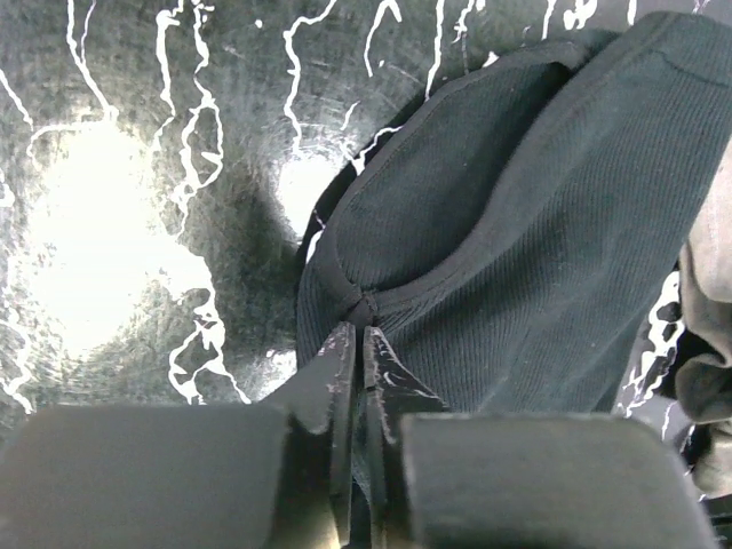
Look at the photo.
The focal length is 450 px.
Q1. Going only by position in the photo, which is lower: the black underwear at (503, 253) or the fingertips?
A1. the fingertips

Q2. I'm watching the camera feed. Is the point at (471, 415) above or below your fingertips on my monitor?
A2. below

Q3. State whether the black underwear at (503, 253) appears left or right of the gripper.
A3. right

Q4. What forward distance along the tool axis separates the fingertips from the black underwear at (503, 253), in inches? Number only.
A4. 1.3

